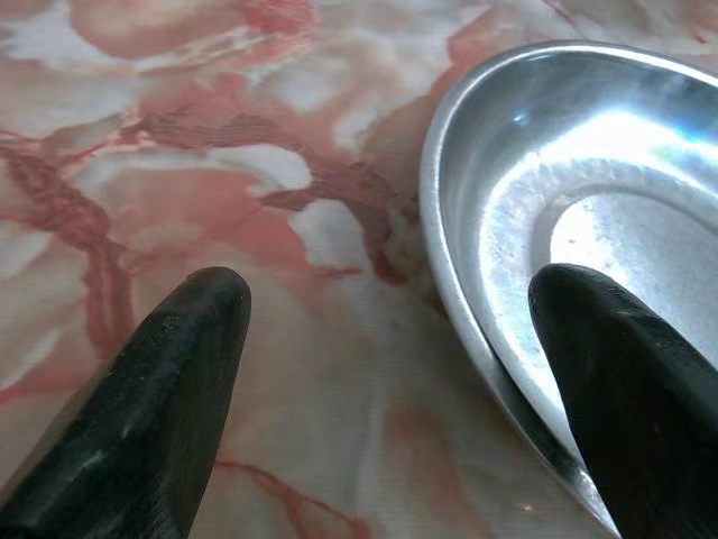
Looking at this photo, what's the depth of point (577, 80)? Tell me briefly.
Estimated at 6.8 in.

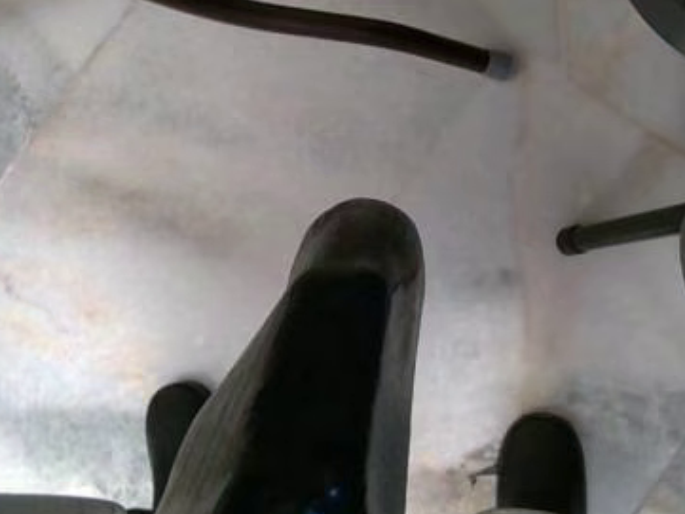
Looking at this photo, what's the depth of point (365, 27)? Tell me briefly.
Estimated at 22.9 in.

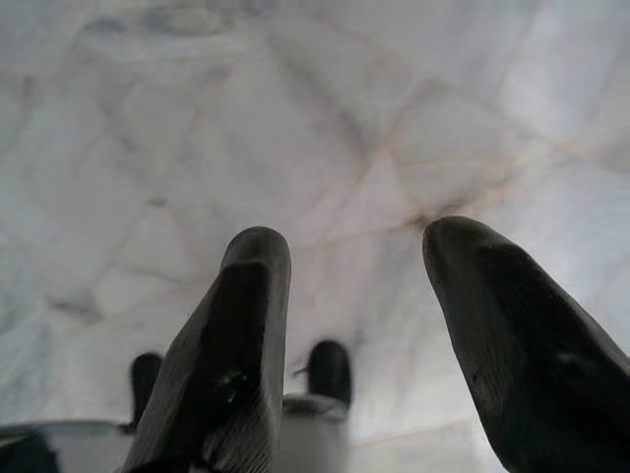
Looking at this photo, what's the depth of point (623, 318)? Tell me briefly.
Estimated at 23.2 in.

